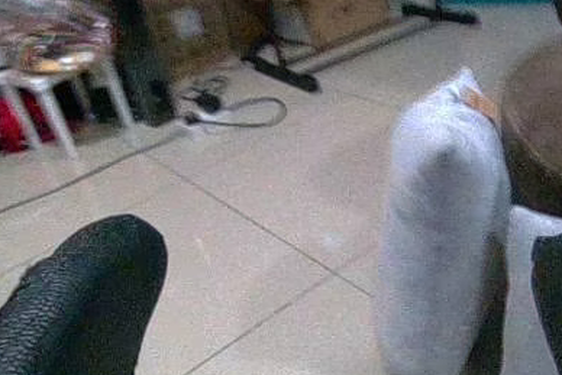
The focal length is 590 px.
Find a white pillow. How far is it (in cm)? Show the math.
Pixel: (436, 238)
Endpoints: (379, 238), (492, 250)
Apparent size = √((492 - 379)² + (250 - 238)²) = 114 px
Real size ≈ 13.4 cm
Distance from the camera = focal length × real size / apparent size = 590 × 13.4 / 114 = 69.4 cm
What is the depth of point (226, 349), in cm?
95.7
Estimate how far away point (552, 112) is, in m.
0.625
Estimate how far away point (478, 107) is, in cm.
73.3
